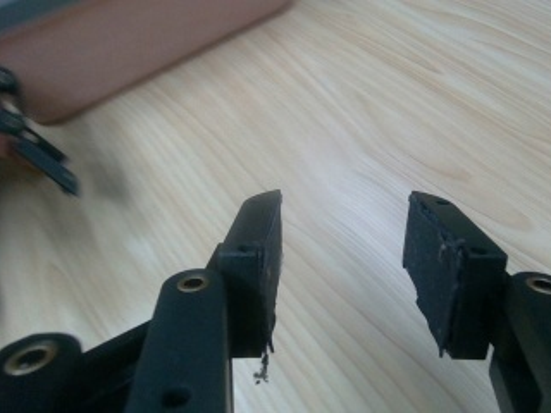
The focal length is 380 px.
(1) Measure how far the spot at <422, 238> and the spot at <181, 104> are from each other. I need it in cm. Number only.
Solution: 24.0
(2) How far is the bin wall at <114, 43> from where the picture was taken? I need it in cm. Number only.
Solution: 27.5
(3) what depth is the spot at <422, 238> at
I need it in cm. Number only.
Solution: 9.2
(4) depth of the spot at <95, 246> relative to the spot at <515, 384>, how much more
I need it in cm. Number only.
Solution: 17.1
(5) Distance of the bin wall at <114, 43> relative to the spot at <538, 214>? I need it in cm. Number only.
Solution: 29.6
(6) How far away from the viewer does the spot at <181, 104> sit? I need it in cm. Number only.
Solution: 28.8
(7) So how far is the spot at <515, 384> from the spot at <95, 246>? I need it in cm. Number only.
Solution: 22.7
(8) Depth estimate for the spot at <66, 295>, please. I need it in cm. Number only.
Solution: 21.9
